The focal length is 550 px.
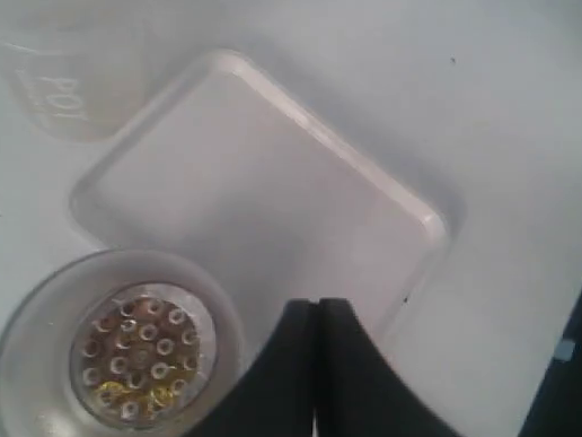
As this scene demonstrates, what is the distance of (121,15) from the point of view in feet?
0.984

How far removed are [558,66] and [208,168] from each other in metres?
0.348

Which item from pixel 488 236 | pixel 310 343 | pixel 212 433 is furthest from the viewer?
pixel 488 236

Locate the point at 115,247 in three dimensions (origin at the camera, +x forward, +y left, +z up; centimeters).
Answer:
(38.6, 11.9, -2.0)

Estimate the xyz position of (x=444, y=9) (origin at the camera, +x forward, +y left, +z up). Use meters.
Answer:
(0.516, -0.147, 0.199)

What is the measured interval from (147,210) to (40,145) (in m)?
0.089

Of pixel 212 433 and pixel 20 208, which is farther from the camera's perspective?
pixel 20 208

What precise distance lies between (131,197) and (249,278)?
0.335 feet

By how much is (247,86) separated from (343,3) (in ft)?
0.436

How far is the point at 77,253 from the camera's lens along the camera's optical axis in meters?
0.382

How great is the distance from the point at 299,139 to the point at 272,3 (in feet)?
0.447

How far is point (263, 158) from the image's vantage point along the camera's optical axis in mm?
427

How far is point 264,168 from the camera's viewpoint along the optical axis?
0.425m

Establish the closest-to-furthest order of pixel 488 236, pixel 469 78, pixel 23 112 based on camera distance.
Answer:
pixel 23 112
pixel 488 236
pixel 469 78

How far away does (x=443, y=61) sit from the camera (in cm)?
49.5

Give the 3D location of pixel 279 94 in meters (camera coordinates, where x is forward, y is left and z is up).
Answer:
(0.446, 0.010, 0.101)

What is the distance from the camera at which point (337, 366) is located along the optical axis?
0.294 feet

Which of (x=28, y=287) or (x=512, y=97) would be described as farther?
(x=512, y=97)

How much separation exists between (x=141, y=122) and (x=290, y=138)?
0.370ft

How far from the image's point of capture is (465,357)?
41.1 centimetres

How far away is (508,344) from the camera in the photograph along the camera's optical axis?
0.419 m

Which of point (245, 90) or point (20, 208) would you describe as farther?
point (245, 90)

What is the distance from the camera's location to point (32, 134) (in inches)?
15.83
